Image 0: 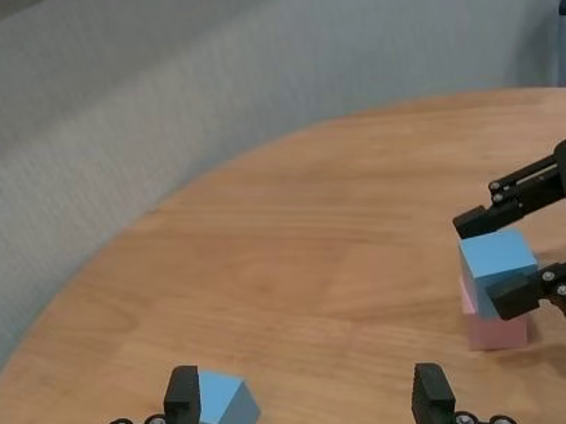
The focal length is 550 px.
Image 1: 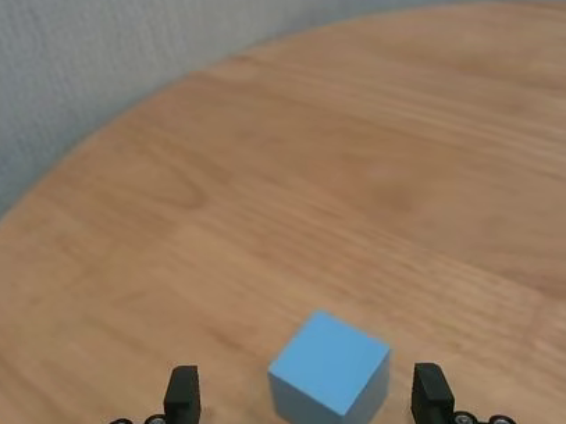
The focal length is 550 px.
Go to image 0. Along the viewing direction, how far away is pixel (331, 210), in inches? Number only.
17.7

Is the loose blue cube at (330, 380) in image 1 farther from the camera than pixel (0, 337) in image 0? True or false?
false

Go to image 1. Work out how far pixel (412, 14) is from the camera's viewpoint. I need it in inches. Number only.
17.0

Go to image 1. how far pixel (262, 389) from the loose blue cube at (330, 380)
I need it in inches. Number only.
1.7

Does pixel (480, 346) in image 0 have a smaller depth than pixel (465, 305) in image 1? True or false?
false

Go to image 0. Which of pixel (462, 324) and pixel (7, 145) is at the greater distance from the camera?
pixel (7, 145)

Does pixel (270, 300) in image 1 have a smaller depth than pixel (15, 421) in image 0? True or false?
true

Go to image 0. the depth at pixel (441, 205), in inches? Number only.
16.1

